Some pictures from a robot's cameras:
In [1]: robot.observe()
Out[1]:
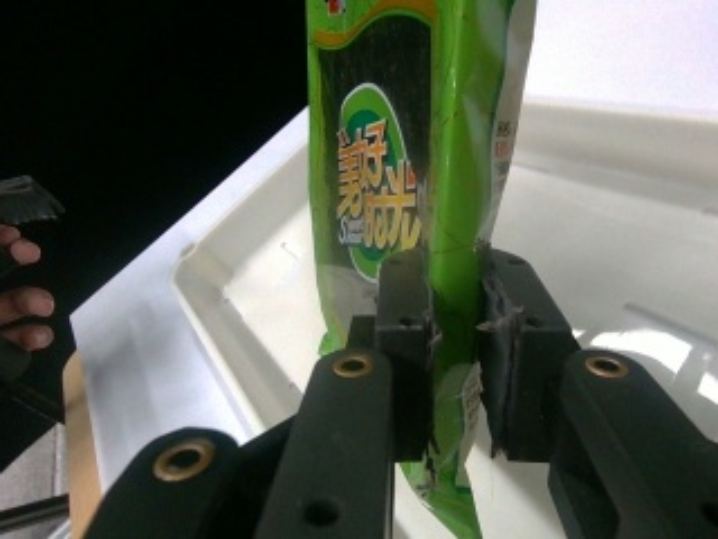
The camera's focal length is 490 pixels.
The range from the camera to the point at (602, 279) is 0.195m.
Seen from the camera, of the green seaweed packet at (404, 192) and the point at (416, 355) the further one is the green seaweed packet at (404, 192).
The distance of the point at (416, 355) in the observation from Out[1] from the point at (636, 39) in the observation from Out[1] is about 0.313m.
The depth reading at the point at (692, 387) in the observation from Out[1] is 0.151m.
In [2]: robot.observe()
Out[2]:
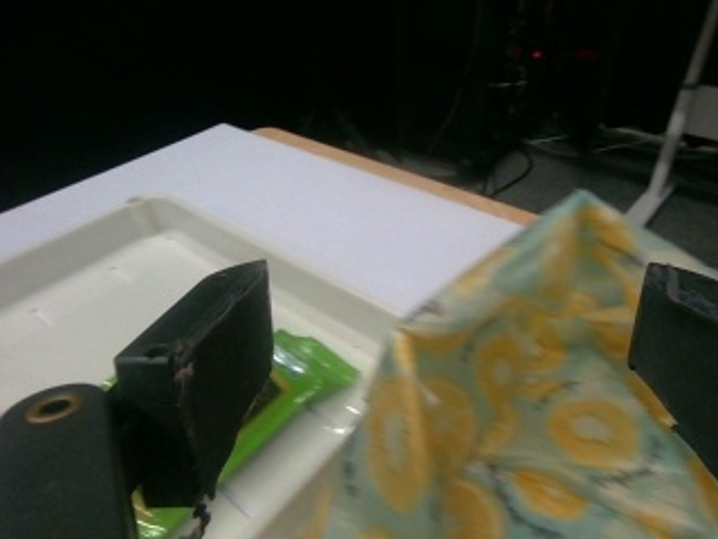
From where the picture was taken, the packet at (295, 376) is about 0.303m away.
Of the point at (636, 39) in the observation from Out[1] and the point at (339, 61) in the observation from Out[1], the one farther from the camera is the point at (636, 39) in the observation from Out[1].
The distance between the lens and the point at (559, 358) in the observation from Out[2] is 0.300m.
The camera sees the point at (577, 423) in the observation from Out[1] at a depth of 0.064m.
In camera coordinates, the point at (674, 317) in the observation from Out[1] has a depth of 0.168m.
